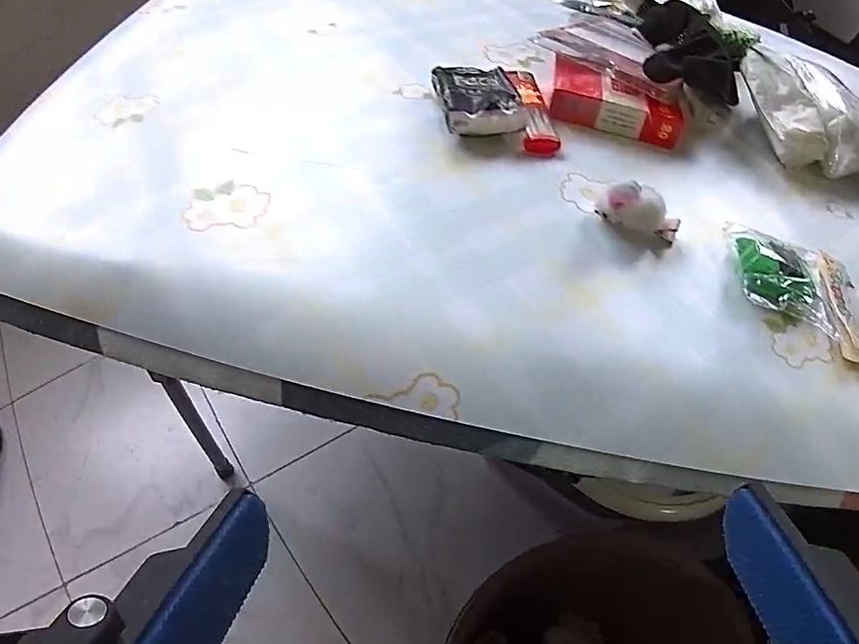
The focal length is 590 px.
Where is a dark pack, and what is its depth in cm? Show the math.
Pixel: (477, 102)
Edge pixels: (437, 102), (520, 102)
Size in the image = 520 - 437 = 83 px
True size ≈ 4.7 cm
Distance from the camera = focal length × true size / size in the image = 590 × 4.7 / 83 = 33.4 cm
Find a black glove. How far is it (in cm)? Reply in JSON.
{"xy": [686, 38], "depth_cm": 35.3}
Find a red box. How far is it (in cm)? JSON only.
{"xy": [619, 105], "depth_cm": 34.2}
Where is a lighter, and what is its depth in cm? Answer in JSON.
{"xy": [535, 119], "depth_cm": 33.7}
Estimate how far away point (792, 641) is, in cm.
7.6
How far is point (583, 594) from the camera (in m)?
0.53
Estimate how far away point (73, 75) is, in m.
0.32
